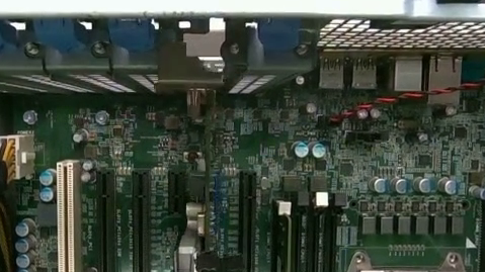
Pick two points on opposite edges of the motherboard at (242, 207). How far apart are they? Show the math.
Actual size ≈ 27.5 cm
Edges: (18, 199), (483, 217)
Apparent size = √((483 - 18)² + (217 - 199)²) = 465 px
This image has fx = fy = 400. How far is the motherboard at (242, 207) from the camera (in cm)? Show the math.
Distance = focal length · actual size / apparent size = 400 · 27.5 / 465 = 23.7 cm
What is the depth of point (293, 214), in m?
0.228
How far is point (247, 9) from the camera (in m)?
0.080
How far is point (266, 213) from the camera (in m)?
0.233
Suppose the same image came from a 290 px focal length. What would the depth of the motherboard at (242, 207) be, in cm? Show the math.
Distance = focal length · actual size / apparent size = 290 · 27.5 / 465 = 17.2 cm
